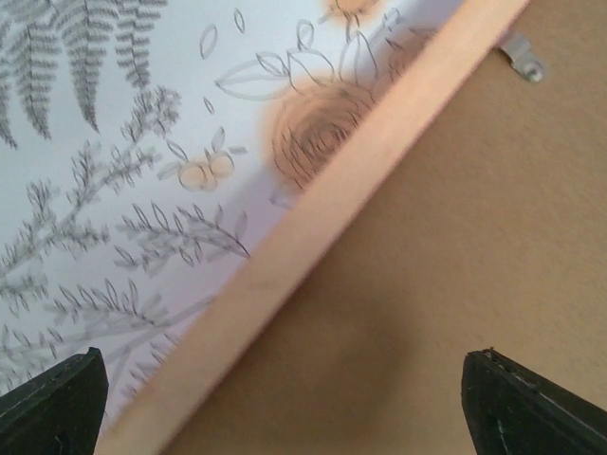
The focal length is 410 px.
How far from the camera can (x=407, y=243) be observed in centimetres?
12.3

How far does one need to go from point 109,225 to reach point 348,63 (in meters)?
0.099

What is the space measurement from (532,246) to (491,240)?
0.012m

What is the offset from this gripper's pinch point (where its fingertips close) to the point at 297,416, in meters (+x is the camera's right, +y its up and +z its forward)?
(0.003, -0.019, 0.021)

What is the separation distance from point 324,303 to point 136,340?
6.2cm

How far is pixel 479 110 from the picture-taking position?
129mm

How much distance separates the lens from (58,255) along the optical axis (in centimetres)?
13.3

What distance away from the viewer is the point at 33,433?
0.067 meters

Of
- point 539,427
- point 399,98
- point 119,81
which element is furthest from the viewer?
point 119,81

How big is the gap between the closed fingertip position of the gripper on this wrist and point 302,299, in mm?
30

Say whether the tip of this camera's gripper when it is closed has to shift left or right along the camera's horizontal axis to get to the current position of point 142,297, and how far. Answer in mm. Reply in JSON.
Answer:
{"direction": "left", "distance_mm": 48}

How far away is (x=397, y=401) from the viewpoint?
116 millimetres

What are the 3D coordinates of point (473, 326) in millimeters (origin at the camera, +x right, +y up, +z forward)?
(48, -28, 119)

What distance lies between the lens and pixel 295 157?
0.450 feet

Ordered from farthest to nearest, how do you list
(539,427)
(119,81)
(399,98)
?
(119,81) > (399,98) > (539,427)

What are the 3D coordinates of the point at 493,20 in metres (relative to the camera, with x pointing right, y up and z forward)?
(0.055, 0.060, 0.123)

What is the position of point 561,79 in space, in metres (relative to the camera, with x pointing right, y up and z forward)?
(0.078, 0.045, 0.130)

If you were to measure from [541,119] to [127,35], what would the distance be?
14.2cm

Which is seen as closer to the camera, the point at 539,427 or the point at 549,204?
the point at 539,427

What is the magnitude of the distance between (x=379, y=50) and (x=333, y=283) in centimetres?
8.2

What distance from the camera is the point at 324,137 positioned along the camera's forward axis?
138 mm

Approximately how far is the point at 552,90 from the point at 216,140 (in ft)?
0.349

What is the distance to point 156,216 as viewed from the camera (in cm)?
13.5

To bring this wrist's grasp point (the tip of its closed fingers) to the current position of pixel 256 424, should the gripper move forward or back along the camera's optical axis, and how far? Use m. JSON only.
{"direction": "forward", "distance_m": 0.021}

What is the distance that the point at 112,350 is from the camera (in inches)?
5.06

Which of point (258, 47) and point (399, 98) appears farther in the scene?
point (258, 47)
